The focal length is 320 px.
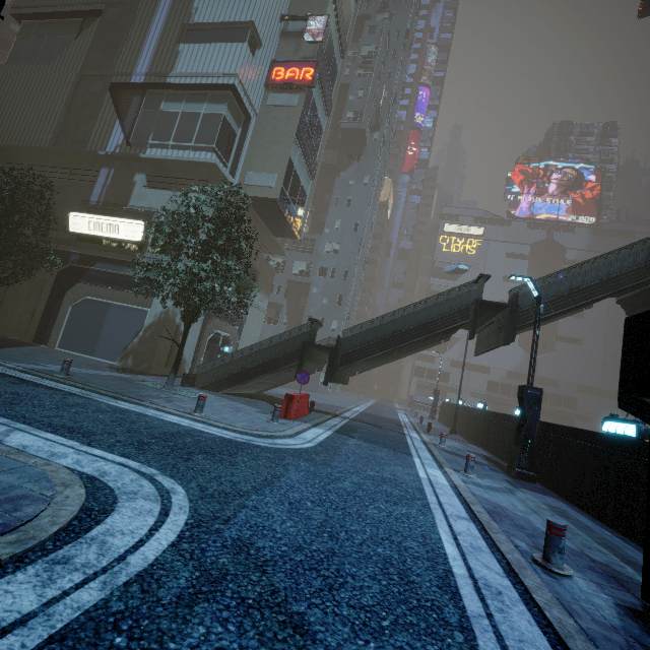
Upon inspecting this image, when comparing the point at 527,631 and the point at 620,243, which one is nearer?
the point at 527,631

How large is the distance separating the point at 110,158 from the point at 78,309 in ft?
31.1

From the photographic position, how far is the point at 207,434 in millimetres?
7453

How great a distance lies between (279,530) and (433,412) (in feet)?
104

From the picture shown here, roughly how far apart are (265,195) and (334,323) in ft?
59.8

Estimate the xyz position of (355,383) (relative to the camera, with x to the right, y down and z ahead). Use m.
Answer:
(6.46, 12.19, 67.81)

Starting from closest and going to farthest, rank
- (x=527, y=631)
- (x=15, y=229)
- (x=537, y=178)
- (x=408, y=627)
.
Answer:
(x=408, y=627) → (x=527, y=631) → (x=15, y=229) → (x=537, y=178)

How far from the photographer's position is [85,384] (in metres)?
9.88

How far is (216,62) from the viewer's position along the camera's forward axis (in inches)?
778

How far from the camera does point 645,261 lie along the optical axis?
12.8m

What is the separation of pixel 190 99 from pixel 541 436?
25.7 meters

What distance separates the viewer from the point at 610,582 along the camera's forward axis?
4.42 metres

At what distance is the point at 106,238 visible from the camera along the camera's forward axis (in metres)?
17.9

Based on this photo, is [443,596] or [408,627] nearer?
[408,627]

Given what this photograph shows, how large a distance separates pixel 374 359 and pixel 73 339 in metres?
16.5

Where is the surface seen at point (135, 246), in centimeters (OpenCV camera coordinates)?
(-1087, -452, 1866)

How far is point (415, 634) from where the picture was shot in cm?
264

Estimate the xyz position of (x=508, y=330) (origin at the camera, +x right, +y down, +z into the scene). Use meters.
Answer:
(6.96, 0.21, 12.34)

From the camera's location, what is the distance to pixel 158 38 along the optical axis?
2117 cm

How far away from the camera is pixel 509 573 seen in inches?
161

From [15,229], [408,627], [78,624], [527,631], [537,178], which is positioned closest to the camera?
[78,624]

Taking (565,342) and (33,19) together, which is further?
(565,342)

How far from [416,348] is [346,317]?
20.5m
